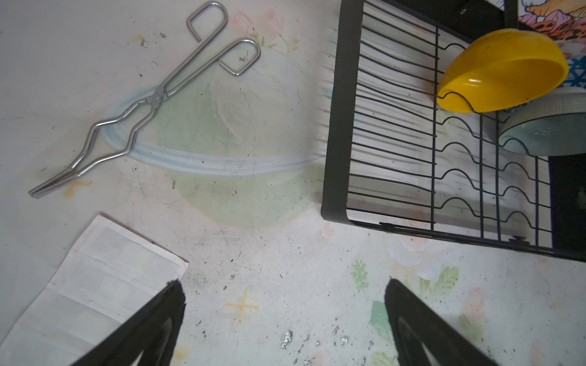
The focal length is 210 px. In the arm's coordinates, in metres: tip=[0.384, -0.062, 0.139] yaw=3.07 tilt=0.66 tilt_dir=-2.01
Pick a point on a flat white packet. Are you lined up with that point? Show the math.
Flat white packet: pixel (95, 285)
Where the gripper would land if lowered vertically: (251, 246)
Offset right in the picture: about -0.131 m
Offset up in the picture: about -0.023 m
Picture right, in the arm's axes = (cos(yaw), sin(yaw)) = (cos(3.07), sin(3.07)) = (-0.997, 0.072)
Picture up, in the arm's axes = (-sin(yaw), cos(yaw)) = (-0.072, -0.997)
Move = offset right * picture right + offset up * picture up = -0.131 * (-0.997, 0.072) + (-0.023) * (-0.072, -0.997) = (0.132, 0.013) m
New position = tip + move = (0.384, -0.062) + (0.132, 0.013) = (0.516, -0.049) m
Distance to move = sqrt(0.132^2 + 0.013^2) = 0.133 m
Lined up (within 0.02 m)? 0.133 >= 0.02, so no
